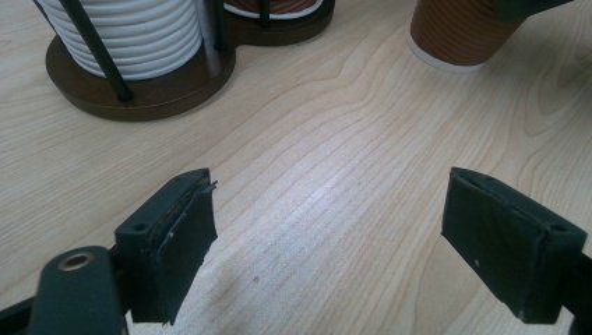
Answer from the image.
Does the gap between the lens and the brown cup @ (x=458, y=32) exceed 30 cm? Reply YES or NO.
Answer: NO.
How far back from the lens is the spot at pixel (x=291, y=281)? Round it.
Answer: Approx. 13 cm.
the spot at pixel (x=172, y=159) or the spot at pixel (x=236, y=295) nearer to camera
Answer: The spot at pixel (x=236, y=295).
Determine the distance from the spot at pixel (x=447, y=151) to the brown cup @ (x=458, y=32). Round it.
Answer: Approx. 8 cm.
